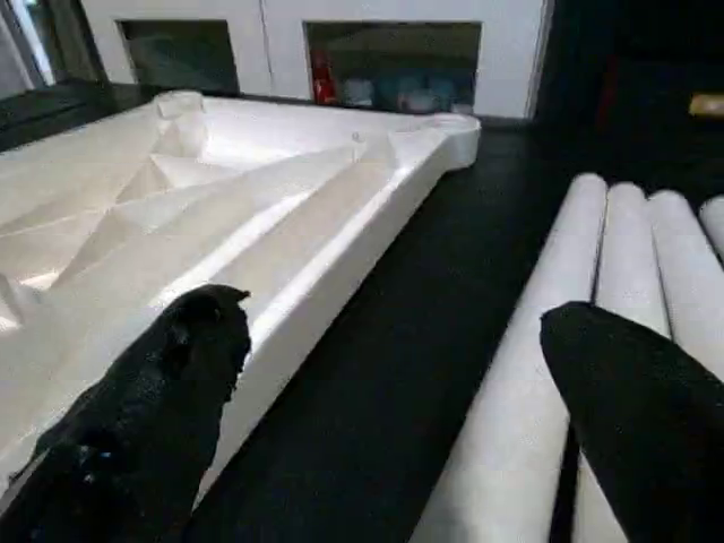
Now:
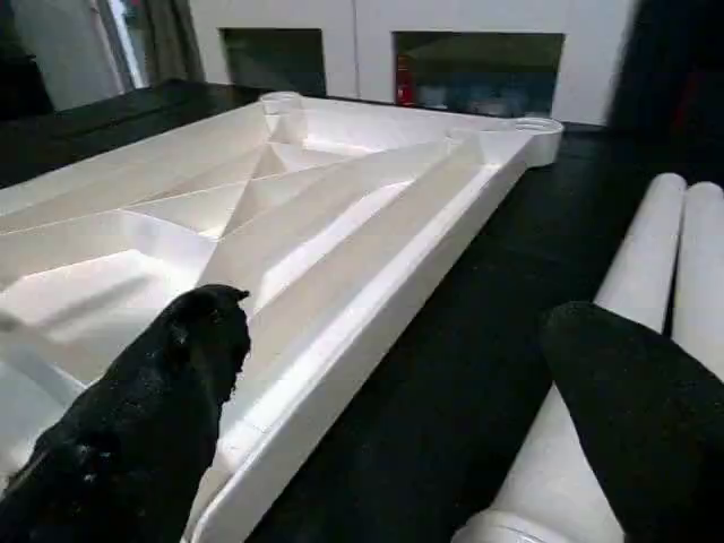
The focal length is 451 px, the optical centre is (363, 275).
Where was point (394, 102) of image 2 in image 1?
[311, 98]
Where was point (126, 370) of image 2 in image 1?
on the gripper
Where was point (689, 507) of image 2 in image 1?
on the gripper
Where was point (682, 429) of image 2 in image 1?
on the gripper
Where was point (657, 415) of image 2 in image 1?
on the gripper
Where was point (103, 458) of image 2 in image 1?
on the gripper
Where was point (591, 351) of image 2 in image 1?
on the gripper
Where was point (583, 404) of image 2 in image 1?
on the gripper
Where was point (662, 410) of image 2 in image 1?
on the gripper
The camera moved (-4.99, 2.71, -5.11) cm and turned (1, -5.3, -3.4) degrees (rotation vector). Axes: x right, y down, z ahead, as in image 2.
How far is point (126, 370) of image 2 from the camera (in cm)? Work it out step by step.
Same point in image 1: it moves with the camera, so can't triangulate
Estimated depth ≈ 6.7 cm
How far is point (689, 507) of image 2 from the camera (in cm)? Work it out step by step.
Same point in image 1: it moves with the camera, so can't triangulate
Estimated depth ≈ 6.1 cm
